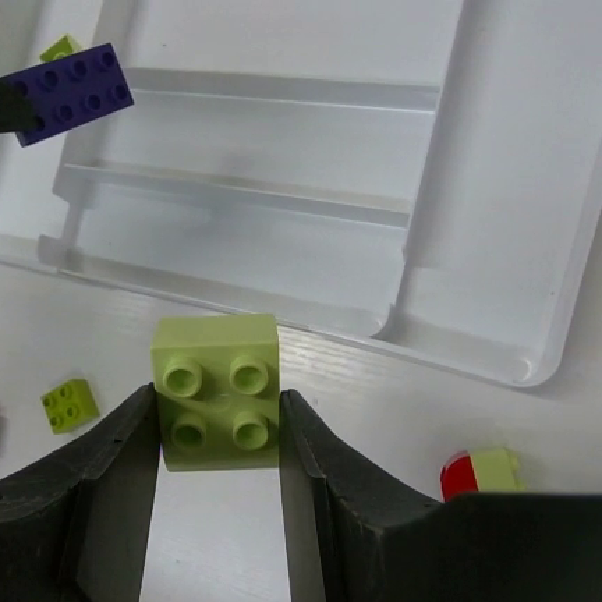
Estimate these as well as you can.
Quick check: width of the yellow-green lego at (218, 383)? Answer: 3.0 centimetres or so.
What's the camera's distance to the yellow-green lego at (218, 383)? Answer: 13.6 centimetres or so.
